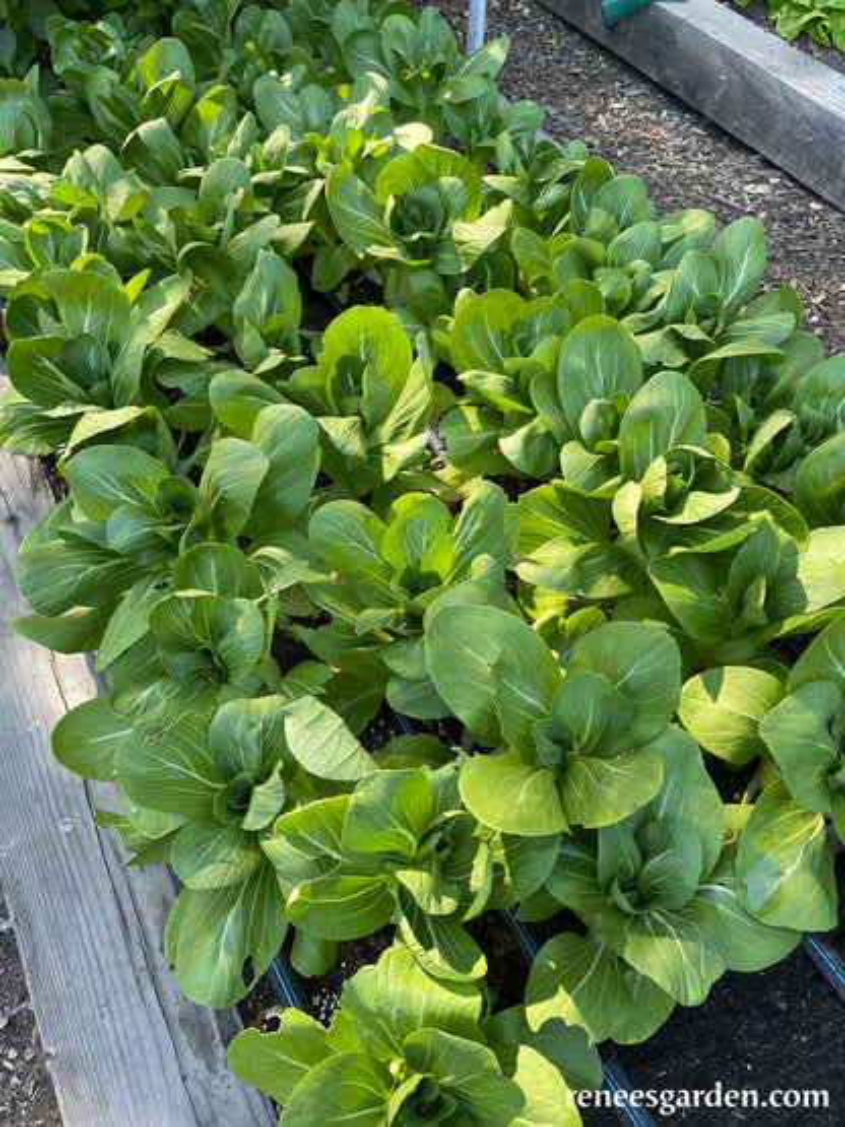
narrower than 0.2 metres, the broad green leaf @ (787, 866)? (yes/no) Yes.
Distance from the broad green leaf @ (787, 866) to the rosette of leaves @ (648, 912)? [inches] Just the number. 4.7
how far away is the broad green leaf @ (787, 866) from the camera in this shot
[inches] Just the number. 49.3
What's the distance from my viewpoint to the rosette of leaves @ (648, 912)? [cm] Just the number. 125.1
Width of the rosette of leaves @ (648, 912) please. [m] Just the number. 0.228
